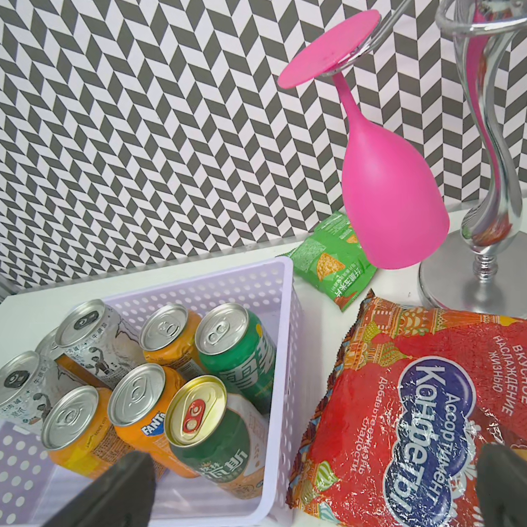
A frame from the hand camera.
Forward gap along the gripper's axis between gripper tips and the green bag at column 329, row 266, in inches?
13.4in
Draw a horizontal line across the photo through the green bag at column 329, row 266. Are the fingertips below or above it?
below
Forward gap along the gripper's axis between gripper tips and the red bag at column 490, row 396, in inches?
5.4in
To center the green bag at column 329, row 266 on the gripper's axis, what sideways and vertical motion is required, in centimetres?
right 4.3cm, then down 11.0cm
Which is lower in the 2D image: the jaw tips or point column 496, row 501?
point column 496, row 501
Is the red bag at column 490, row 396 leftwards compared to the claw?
no
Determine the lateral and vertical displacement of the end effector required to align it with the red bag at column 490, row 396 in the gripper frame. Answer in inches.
right 6.0in, then down 4.6in
